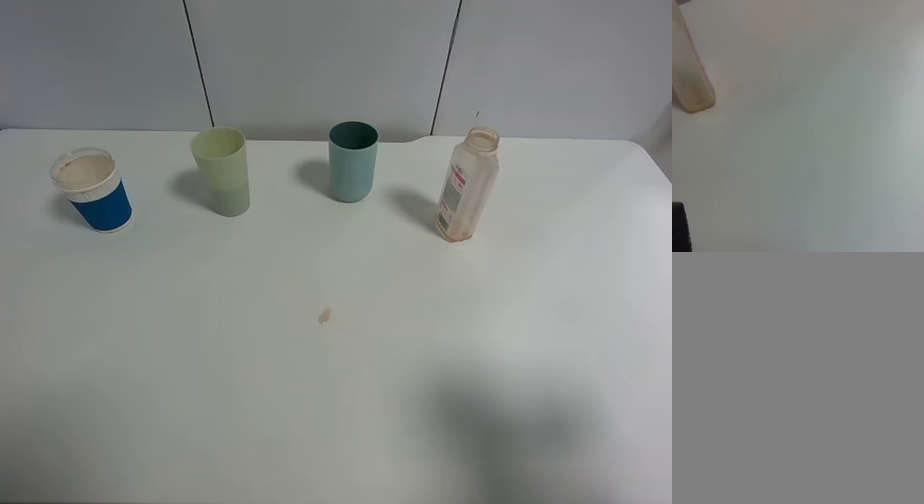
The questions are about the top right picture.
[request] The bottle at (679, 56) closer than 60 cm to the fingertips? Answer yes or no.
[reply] Yes
